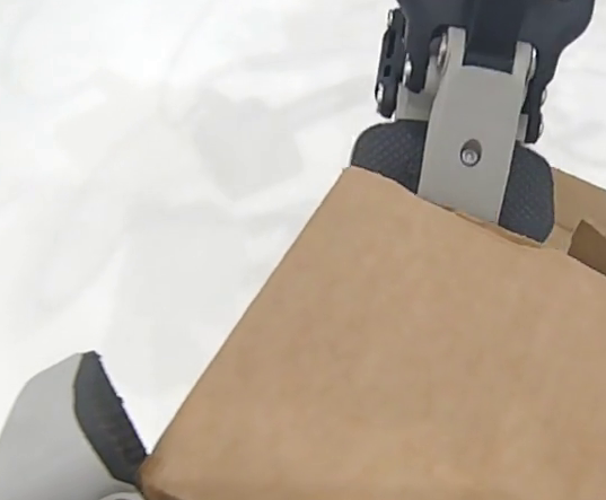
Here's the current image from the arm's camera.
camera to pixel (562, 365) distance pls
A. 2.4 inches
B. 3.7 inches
B
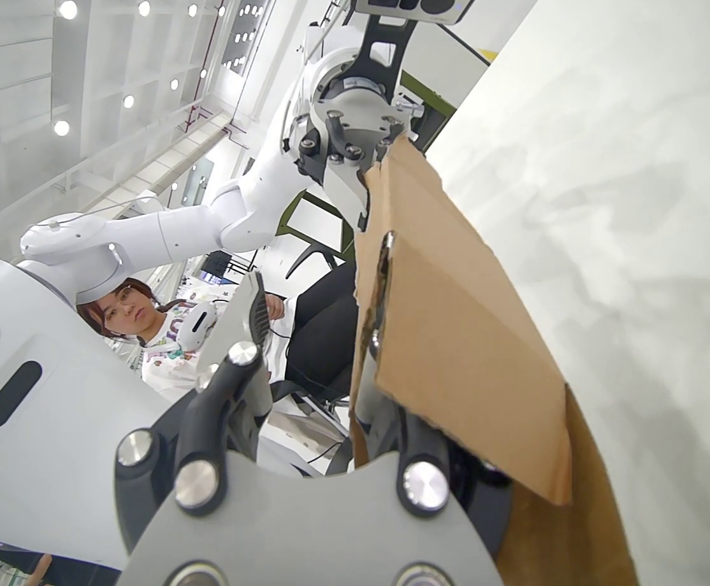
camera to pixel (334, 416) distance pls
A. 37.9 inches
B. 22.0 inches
A
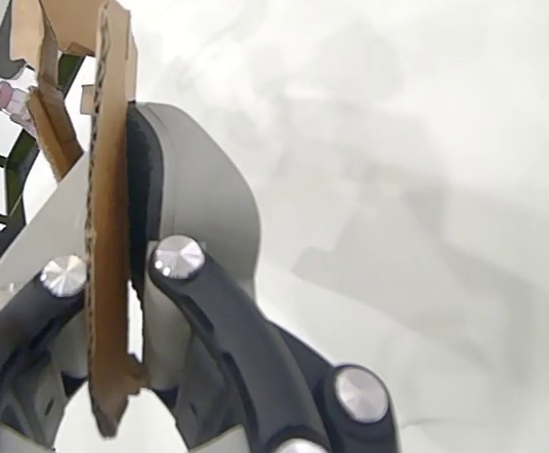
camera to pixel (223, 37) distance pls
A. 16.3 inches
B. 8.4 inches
A
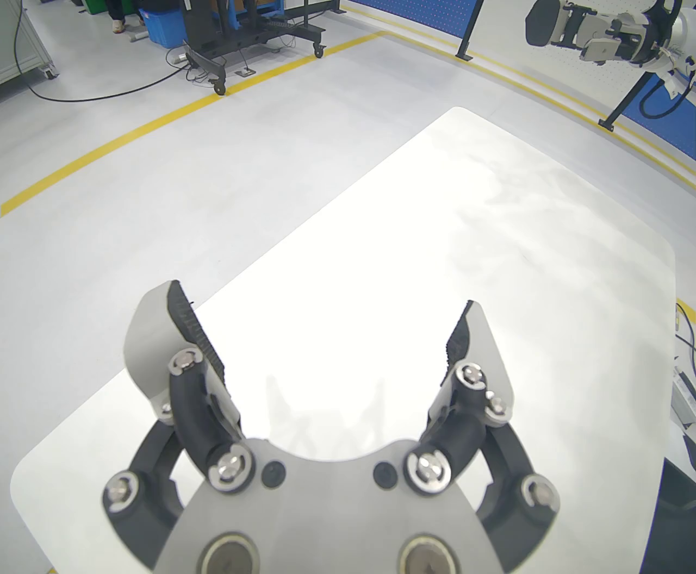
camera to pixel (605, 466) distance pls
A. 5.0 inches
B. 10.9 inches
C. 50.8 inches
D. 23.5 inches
B
